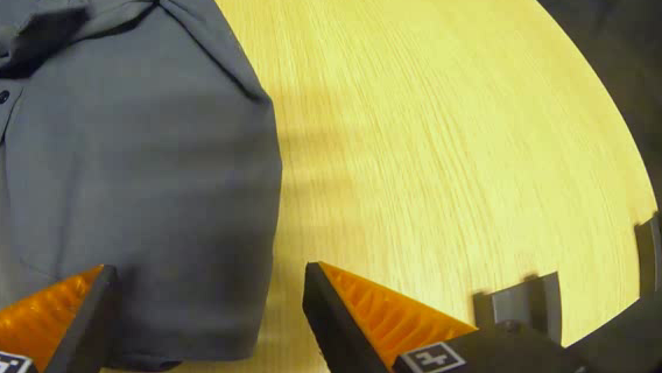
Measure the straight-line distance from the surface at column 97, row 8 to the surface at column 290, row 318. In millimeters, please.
The distance is about 300 mm.
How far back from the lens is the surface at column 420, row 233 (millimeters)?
Around 213 mm.
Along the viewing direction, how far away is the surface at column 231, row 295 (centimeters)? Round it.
Around 18 cm.
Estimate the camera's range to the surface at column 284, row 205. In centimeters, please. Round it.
The surface at column 284, row 205 sits about 21 cm away.
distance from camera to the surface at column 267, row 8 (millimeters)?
Looks like 283 mm.
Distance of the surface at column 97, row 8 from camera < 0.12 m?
no
